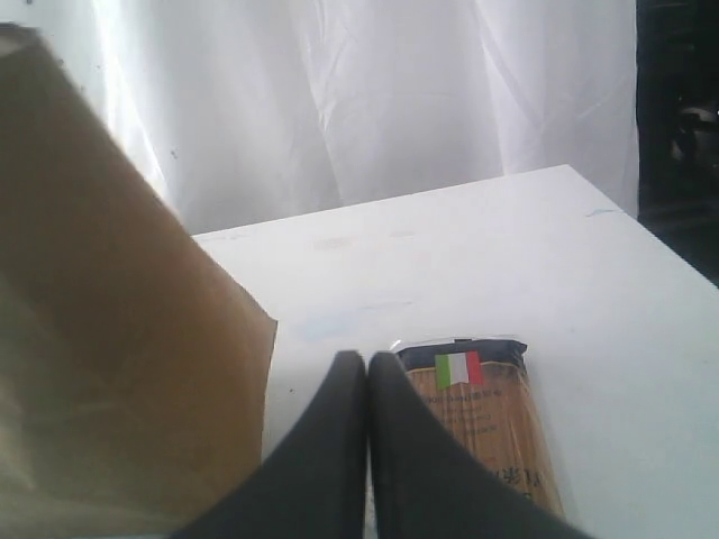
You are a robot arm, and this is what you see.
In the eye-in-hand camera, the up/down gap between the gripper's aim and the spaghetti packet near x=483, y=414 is 13 centimetres down.
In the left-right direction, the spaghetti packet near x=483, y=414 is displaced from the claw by 7 centimetres to the right.
